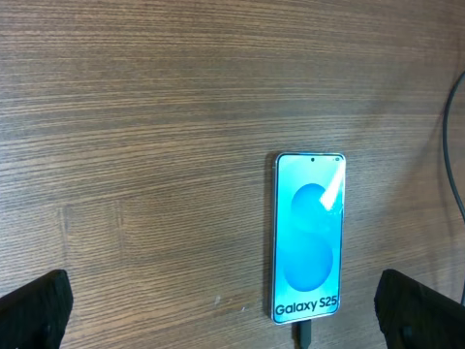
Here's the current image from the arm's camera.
1. Looking at this picture, how long is the phone?
A) 7.4 centimeters
B) 27.9 centimeters
C) 14.3 centimeters
C)
